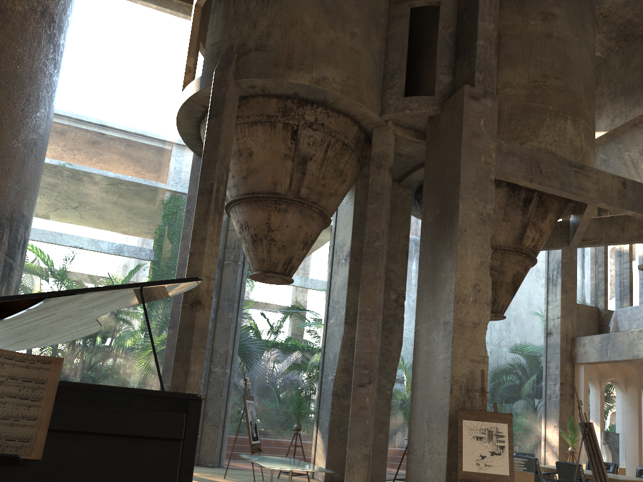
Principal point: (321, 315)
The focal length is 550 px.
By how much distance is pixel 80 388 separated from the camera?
1.32m

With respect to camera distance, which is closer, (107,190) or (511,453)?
(511,453)

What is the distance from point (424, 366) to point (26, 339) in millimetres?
6834

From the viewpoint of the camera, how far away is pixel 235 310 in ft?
40.6

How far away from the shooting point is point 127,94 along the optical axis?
84.0 feet

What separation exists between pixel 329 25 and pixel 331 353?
6.04 metres

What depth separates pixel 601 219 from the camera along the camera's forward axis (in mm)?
12617

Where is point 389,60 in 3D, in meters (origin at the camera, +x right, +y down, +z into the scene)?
(1.16, -4.40, 9.51)

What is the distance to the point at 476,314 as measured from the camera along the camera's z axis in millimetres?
7966

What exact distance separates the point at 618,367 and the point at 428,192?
31.5ft

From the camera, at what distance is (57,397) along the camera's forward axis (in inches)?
52.0

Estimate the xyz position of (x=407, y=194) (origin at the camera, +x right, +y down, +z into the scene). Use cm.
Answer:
(188, -264, 1202)

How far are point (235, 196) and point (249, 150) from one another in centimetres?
85

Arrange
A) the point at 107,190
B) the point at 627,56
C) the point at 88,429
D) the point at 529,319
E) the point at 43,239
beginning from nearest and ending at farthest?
the point at 88,429 → the point at 627,56 → the point at 43,239 → the point at 107,190 → the point at 529,319

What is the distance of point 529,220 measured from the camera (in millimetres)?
10915

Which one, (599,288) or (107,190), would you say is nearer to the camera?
(599,288)

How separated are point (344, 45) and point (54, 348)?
3503 cm

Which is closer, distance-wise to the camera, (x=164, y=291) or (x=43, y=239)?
(x=164, y=291)

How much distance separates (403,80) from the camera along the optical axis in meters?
9.33

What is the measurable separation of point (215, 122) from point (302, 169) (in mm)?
1647

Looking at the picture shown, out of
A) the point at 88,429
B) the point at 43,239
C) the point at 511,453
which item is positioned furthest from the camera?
the point at 43,239

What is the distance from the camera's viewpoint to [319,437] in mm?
11429

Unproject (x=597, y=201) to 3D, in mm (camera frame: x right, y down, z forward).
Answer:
(5172, -2134, 10342)
